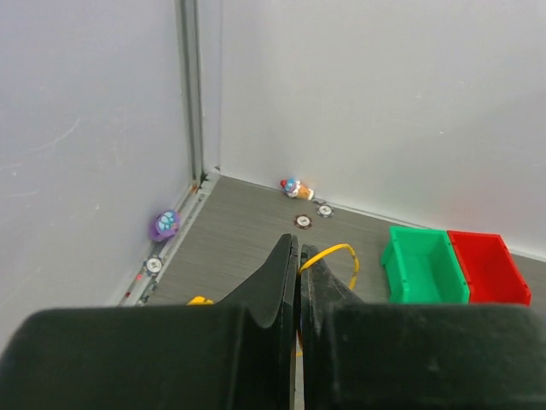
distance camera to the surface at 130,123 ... 58.2 centimeters
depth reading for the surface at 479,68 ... 57.8 centimeters
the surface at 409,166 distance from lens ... 73.6 centimeters
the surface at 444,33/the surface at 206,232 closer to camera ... the surface at 444,33
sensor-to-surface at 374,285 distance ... 69.2 centimeters
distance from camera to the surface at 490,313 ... 3.3 centimeters
